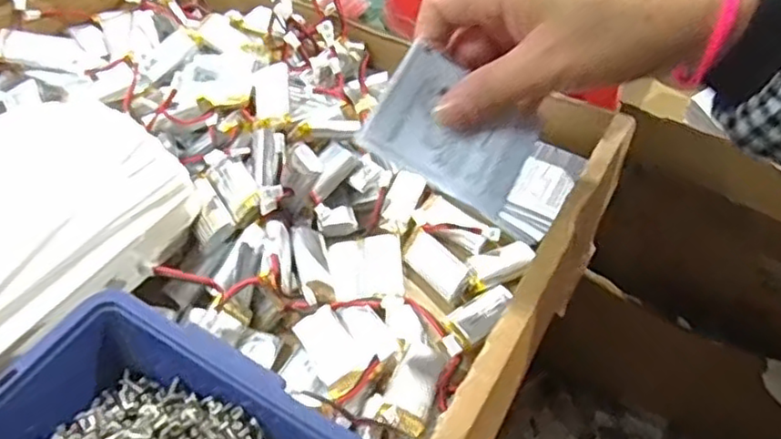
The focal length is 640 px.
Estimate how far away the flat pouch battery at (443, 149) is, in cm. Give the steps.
Endpoints: (384, 91), (521, 170)
Actual size ~ 7.1 cm
Size in the image = sqrt((521 - 384)**2 + (170 - 91)**2) = 158 px
Distance from the camera = focal length * actual size / size in the image = 640 * 7.1 / 158 = 28.8 cm
